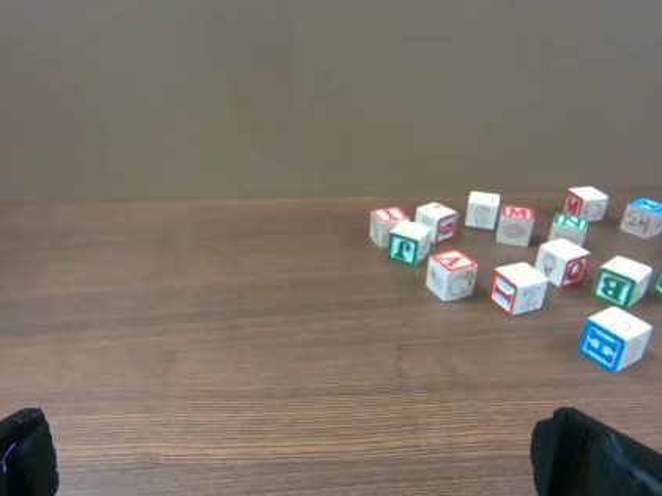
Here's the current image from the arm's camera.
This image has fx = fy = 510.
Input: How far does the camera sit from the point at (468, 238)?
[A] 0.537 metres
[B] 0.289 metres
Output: A
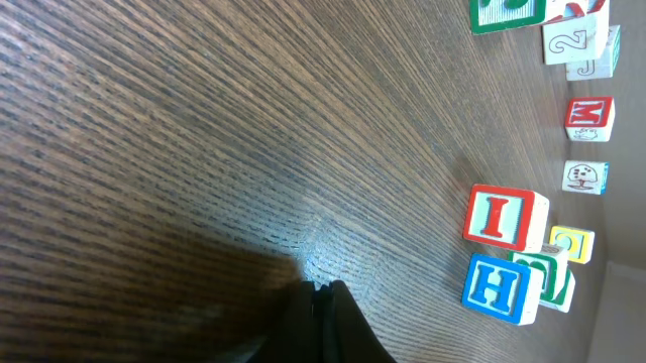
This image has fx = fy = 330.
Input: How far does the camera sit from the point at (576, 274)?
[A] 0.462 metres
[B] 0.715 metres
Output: A
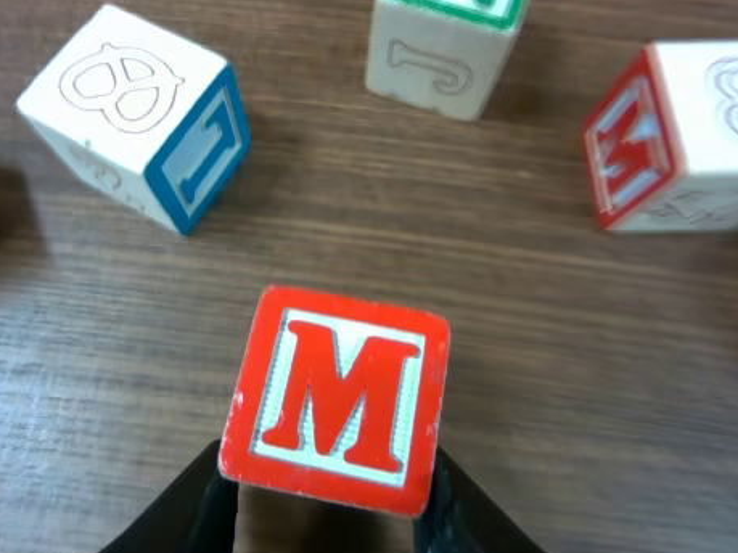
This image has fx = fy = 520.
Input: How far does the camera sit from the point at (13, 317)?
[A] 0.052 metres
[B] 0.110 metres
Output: B
